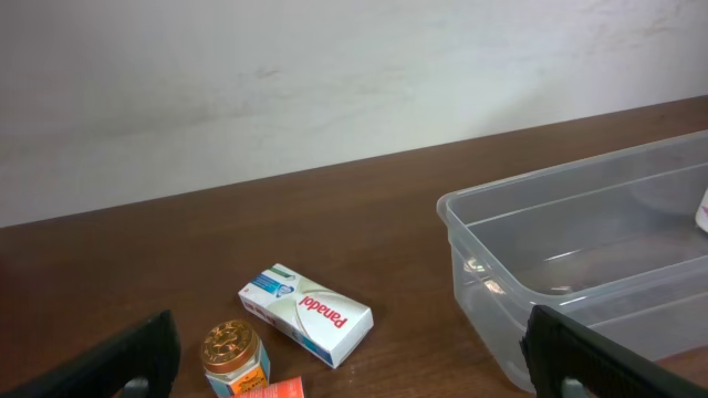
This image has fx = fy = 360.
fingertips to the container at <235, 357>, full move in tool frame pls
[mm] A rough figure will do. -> Left by 80 mm, then down by 127 mm, then forward by 97 mm.
